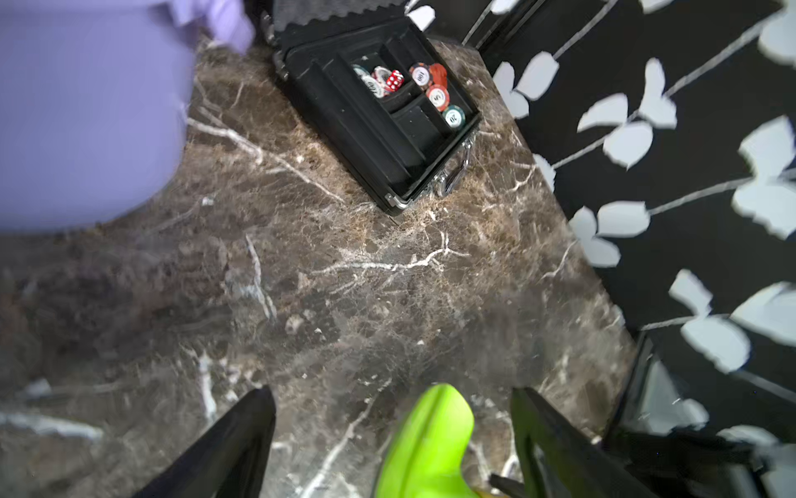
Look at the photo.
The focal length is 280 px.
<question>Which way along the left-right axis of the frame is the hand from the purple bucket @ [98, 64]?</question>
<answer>Right.</answer>
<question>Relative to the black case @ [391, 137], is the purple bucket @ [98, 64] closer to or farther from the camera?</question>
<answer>Closer.</answer>
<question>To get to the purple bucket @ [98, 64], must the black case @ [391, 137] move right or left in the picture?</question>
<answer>Left.</answer>
